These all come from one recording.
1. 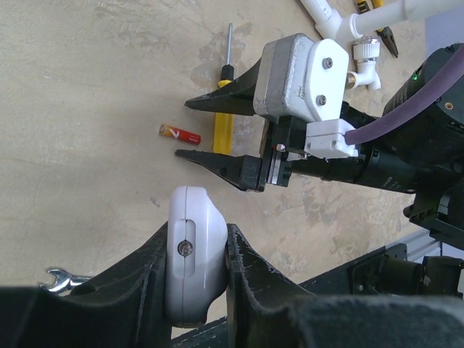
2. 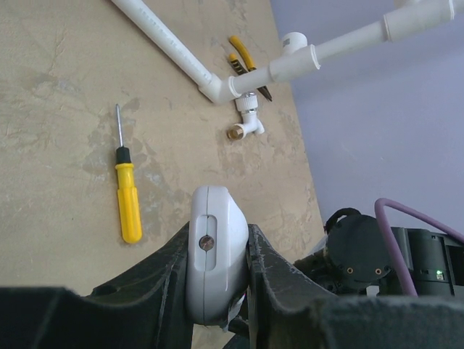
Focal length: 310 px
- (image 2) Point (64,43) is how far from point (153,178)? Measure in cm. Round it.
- 16 cm
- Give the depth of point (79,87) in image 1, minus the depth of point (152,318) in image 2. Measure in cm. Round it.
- 19 cm
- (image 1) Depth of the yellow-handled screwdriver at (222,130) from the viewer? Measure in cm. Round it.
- 33 cm
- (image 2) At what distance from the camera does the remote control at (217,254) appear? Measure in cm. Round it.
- 10 cm
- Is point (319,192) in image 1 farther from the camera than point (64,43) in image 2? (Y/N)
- Y
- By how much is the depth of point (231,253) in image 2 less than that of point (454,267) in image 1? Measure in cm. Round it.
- 35 cm
